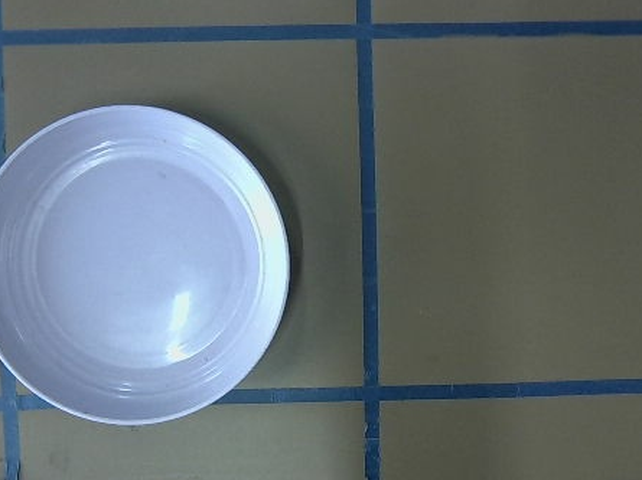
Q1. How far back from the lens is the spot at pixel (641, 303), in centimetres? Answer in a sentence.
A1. Measured from the camera, the spot at pixel (641, 303) is 43.7 cm away.

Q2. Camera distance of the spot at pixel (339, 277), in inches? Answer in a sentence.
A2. The range from the camera to the spot at pixel (339, 277) is 17.4 in.

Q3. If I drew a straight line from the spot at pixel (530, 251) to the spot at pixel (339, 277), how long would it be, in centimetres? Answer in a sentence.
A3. As the crow flies, the spot at pixel (530, 251) to the spot at pixel (339, 277) is 12.8 cm.

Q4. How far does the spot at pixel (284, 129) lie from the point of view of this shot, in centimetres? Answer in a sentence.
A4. The spot at pixel (284, 129) sits 44.1 cm from the camera.

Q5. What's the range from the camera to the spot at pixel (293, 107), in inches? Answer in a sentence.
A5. In camera coordinates, the spot at pixel (293, 107) has a depth of 17.4 in.

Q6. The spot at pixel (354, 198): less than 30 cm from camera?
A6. No

